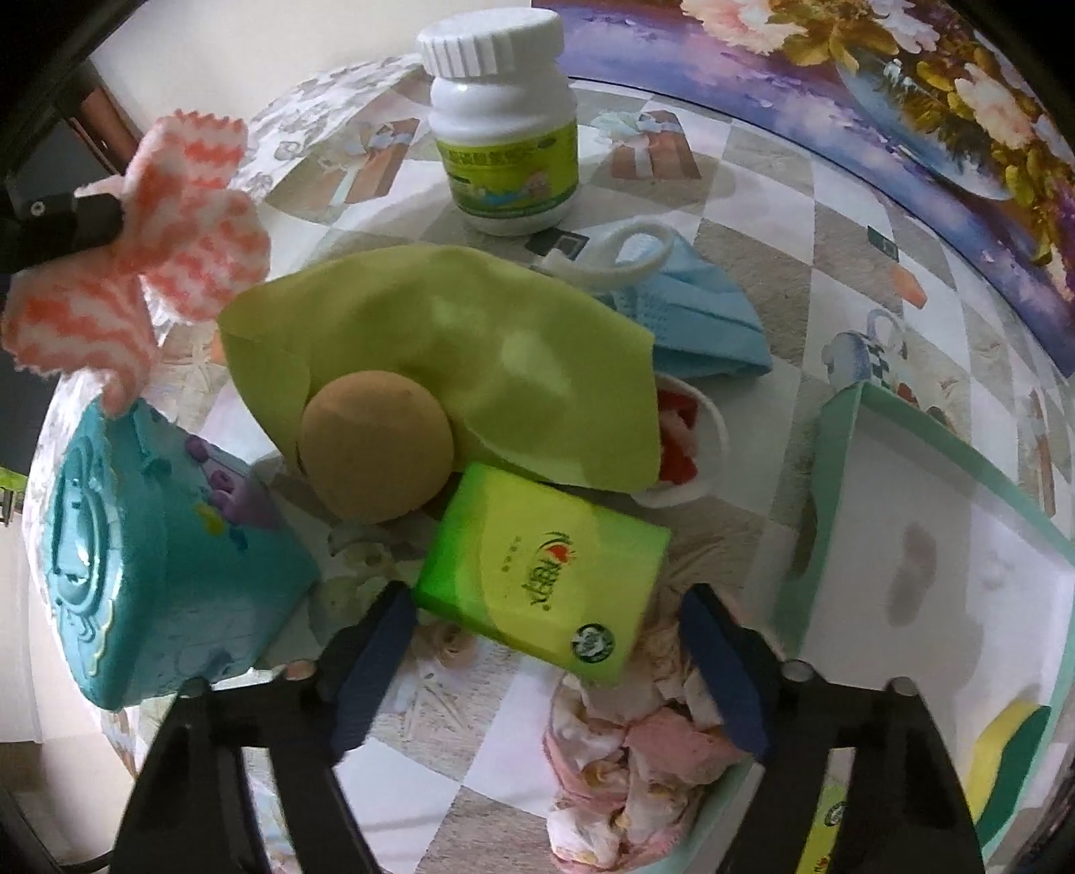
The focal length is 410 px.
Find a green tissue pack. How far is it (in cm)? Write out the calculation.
Location: (538, 572)
Opposite edges: (434, 534), (646, 612)
Span in pixels = √((646 − 434)² + (612 − 534)²) = 226 px
True span ≈ 6.2 cm
Distance from the camera = focal length × true span ÷ span in pixels = 410 × 6.2 ÷ 226 = 11.2 cm
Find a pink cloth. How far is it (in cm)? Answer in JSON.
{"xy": [632, 760], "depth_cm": 9.7}
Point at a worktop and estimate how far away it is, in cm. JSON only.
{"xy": [760, 222], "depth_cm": 16.1}
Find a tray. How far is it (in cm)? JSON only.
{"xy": [840, 485], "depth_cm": 10.0}
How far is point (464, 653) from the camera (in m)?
0.127
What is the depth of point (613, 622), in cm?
10.2
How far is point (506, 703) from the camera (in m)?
0.122
